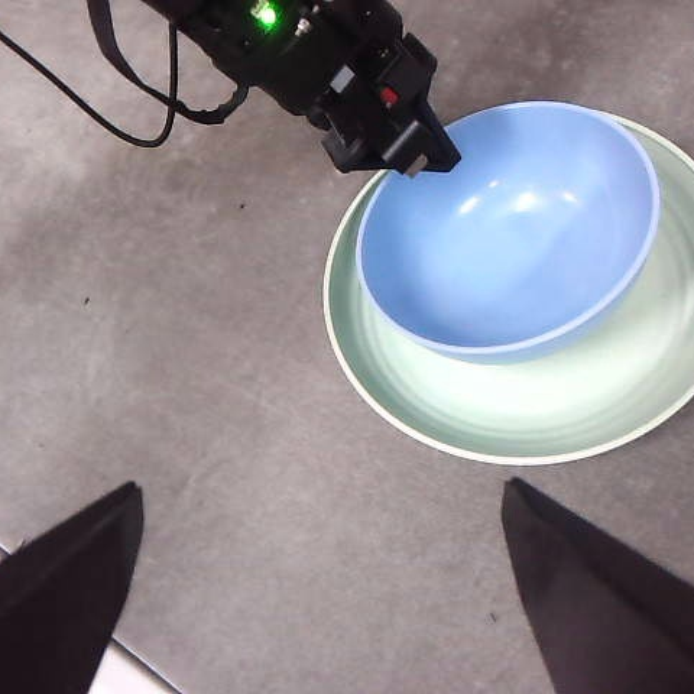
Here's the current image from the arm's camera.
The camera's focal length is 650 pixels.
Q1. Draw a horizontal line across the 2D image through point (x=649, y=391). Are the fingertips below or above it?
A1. below

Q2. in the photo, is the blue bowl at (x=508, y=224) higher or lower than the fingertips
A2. higher

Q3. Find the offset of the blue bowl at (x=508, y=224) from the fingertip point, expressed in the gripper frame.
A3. 10.1 cm right, 0.4 cm up, 25.2 cm forward

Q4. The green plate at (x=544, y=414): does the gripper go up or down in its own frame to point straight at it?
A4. down

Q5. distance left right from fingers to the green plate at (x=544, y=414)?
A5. 10.7 cm right

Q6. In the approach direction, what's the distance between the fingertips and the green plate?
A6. 18.0 cm

